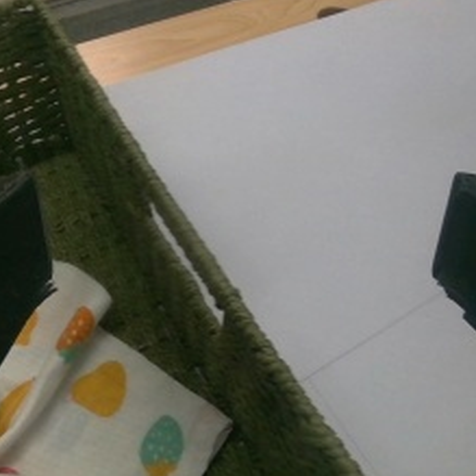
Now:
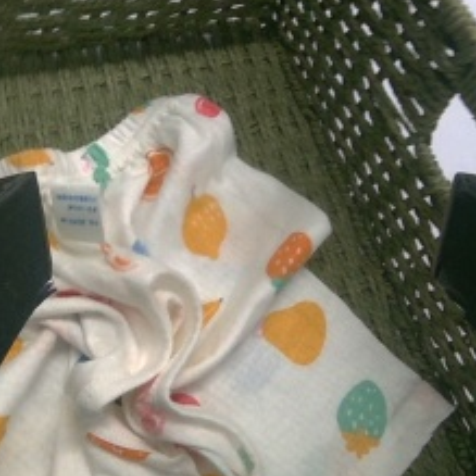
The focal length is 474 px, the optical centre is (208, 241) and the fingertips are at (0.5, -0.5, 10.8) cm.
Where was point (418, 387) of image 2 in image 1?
[204, 411]
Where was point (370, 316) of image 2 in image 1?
[167, 359]
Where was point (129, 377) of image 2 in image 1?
out of view
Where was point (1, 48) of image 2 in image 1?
out of view
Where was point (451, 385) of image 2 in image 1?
[231, 403]
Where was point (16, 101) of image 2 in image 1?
out of view
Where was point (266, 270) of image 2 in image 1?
[56, 345]
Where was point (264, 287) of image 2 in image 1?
[53, 360]
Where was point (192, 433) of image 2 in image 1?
out of view
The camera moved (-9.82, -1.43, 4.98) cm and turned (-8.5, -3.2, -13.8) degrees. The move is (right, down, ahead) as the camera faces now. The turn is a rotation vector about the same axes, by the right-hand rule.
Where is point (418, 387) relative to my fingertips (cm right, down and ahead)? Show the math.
Match in image 1: (204, 411)
Lens distortion: small
Corrected for the turn = (204, 411) rotated by (8.5, 3.2, 13.8) degrees = (199, 333)
Disparity in x = 199 - 418 = -219 px
Pixels from centre = 199 - 208 = -9 px
Depth = (focal length × move right - pixels from centre × move ahead) / disparity = (474 × (-9.82) - (-9) × 4.98) / (-219) = (-4654.68 - (-44.82)) / (-219) = -4609.86 / (-219) = 21.0 cm
Right of the camera = (x - centre x) × depth / focal length = (418 - 208) × 21.0 / 474 = 9.3 cm
Down from the camera = (y - centre y) × depth / focal length = (387 - 241) × 21.0 / 474 = 6.5 cm
From the fingertips = (right, down, depth) - fingertips = (9.3, 6.5, 21.0) - (0.5, -0.5, 10.8) = (8.8, 7.0, 10.2) cm
Would the fingertips close on that exact spot? no
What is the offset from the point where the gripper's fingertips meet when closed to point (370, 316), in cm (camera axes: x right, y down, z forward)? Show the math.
Match in image 1: (167, 359)
Lens distortion: small
Corrected for the turn = (167, 359) rotated by (8.5, 3.2, 13.8) degrees = (176, 277)
Disparity in x = 176 - 370 = -194 px
Pixels from centre = 176 - 208 = -32 px
Depth = (focal length × move right - pixels from centre × move ahead) / disparity = (474 × (-9.82) - (-32) × 4.98) / (-194) = (-4654.68 - (-159.36)) / (-194) = -4495.32 / (-194) = 23.2 cm
Right of the camera = (x - centre x) × depth / focal length = (370 - 208) × 23.2 / 474 = 7.9 cm
Down from the camera = (y - centre y) × depth / focal length = (316 - 241) × 23.2 / 474 = 3.7 cm
From the fingertips = (right, down, depth) - fingertips = (7.9, 3.7, 23.2) - (0.5, -0.5, 10.8) = (7.4, 4.2, 12.4) cm
Would the fingertips close on that exact spot? no
